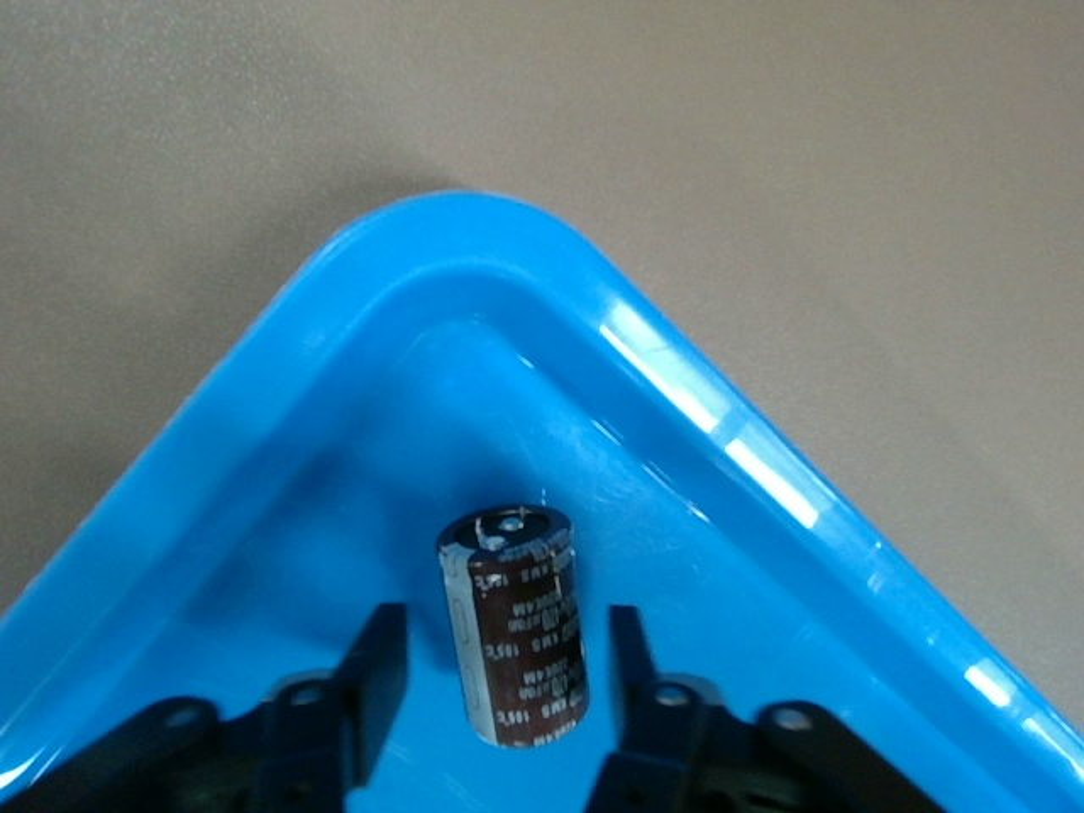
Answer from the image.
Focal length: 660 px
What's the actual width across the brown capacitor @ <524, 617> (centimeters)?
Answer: That'd be about 2.8 centimeters.
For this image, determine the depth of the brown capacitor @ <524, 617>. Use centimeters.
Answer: Approximately 13.6 centimeters.
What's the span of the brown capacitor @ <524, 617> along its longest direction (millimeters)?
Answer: My estimate is 52 millimeters.
